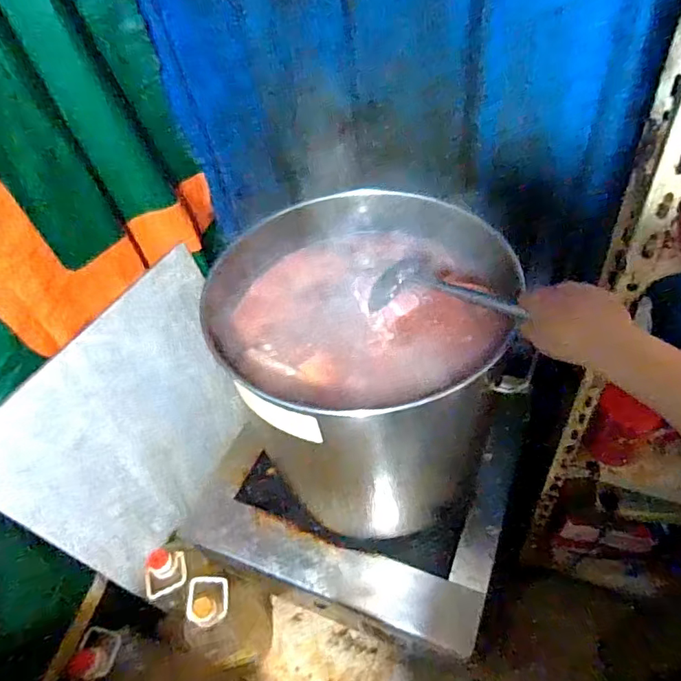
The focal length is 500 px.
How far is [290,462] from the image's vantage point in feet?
3.411

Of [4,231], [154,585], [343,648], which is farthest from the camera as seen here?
[343,648]

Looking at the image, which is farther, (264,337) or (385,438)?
(385,438)

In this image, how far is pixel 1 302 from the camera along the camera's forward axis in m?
0.899

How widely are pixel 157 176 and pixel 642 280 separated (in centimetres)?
99.2

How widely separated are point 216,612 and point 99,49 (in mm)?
1165

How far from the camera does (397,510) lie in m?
1.016

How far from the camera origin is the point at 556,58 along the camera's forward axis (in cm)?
76.7

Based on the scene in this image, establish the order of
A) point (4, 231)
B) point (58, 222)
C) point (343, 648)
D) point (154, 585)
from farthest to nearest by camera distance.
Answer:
1. point (343, 648)
2. point (154, 585)
3. point (58, 222)
4. point (4, 231)

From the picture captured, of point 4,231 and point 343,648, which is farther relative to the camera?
point 343,648

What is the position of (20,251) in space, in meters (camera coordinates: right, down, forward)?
(-0.538, -0.148, 0.906)

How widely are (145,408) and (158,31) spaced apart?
0.800 meters

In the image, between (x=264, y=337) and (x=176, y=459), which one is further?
(x=176, y=459)

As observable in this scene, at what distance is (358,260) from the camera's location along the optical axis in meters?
0.964

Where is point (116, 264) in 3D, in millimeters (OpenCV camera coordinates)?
(-455, -153, 1081)

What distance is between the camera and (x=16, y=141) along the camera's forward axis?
879mm

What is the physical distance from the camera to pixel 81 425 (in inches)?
42.82

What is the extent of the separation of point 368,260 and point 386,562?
1.995ft

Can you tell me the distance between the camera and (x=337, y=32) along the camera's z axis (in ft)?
3.041

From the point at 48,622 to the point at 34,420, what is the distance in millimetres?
443

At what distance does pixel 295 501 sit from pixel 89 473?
44.7 cm

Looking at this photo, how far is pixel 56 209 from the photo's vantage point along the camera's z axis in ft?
3.131

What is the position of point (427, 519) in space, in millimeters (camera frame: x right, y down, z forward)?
(185, 373, 1019)
